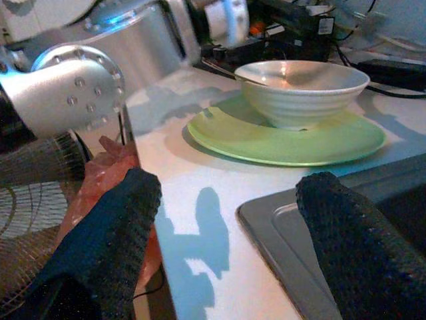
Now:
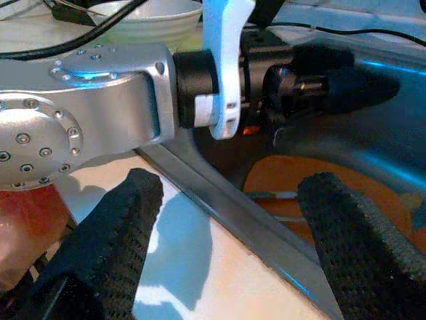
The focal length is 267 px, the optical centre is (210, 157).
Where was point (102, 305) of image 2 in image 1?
on the gripper
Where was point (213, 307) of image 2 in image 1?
out of view
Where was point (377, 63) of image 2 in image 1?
out of view
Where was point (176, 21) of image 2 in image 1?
[336, 95]
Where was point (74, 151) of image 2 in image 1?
moved
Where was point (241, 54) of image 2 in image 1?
out of view
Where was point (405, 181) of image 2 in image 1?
out of view
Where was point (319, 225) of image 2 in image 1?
on the gripper
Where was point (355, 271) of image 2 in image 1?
on the gripper
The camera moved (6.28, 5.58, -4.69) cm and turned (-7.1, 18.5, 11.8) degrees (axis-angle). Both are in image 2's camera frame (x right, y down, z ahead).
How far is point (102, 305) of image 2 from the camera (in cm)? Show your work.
In image 1: it moves with the camera, so can't triangulate
Depth by eye ≈ 5.8 cm
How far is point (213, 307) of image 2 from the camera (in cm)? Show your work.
In image 1: out of view, so can't triangulate
Depth by eye ≈ 13.6 cm
